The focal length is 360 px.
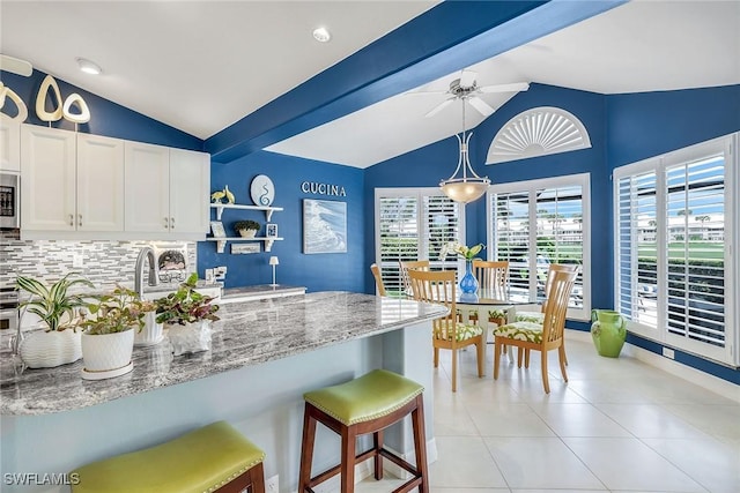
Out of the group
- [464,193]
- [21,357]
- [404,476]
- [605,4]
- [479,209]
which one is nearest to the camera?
[21,357]

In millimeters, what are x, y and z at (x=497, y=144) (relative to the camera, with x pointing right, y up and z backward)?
(1962, 1562, -5461)

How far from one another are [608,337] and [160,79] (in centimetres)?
515

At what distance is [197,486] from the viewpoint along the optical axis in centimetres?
104

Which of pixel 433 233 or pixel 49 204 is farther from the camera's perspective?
pixel 433 233

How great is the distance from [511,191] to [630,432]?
11.8 feet

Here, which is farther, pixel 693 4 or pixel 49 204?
pixel 49 204

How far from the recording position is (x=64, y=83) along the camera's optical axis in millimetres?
3275

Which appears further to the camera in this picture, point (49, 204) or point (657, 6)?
point (49, 204)

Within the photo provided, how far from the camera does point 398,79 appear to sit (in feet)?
7.32

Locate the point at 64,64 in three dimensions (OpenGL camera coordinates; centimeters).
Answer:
(-254, 151, -295)

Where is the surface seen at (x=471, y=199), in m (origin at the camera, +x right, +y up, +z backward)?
(1.06, 0.50, -3.72)

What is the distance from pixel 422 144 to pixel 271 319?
462cm

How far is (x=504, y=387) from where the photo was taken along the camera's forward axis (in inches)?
128

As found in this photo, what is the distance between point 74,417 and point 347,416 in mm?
937

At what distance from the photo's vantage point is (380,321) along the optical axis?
1.75 metres

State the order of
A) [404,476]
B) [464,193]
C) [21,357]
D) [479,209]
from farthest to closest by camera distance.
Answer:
[479,209], [464,193], [404,476], [21,357]

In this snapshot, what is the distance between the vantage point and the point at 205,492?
1.06 m

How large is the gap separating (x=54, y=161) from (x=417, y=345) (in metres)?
3.41

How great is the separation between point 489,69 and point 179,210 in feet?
12.7

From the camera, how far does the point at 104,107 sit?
345cm

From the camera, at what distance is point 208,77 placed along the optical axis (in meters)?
2.84

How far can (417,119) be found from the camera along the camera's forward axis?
4.88m
